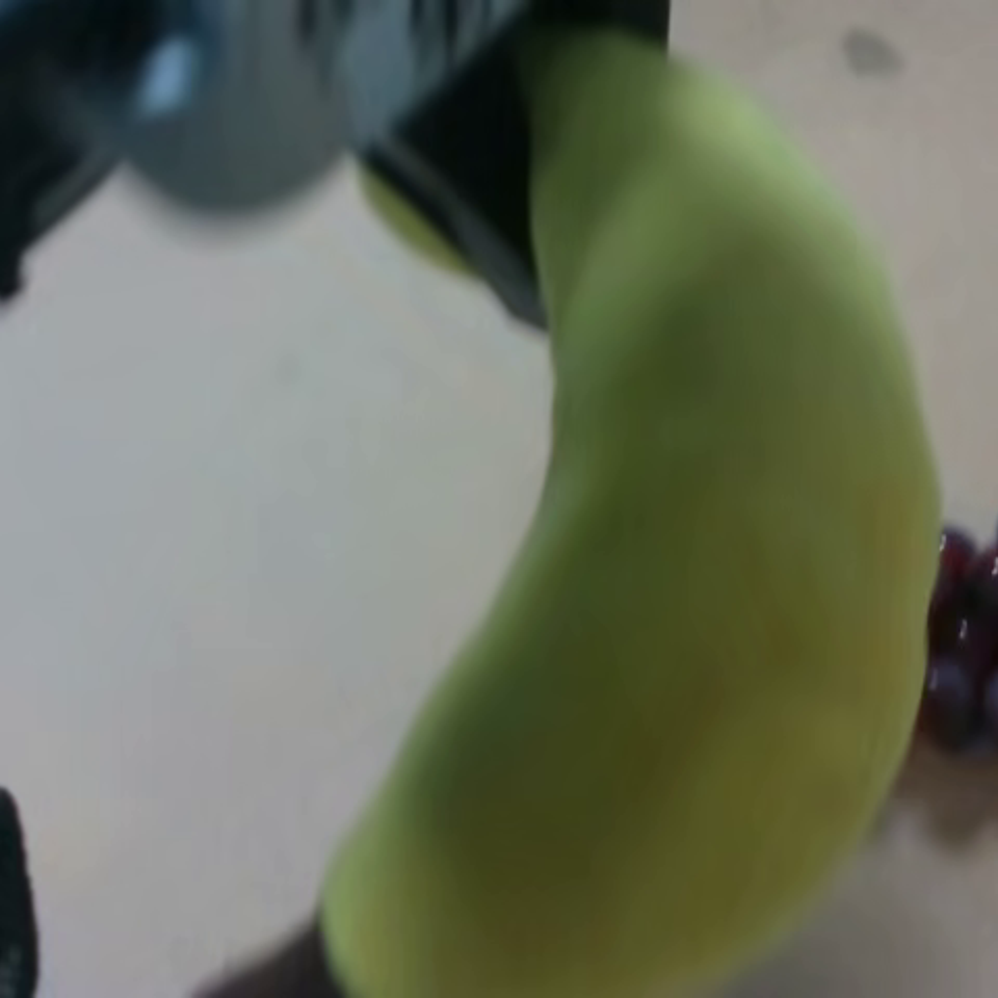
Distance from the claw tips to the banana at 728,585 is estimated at 4 cm.
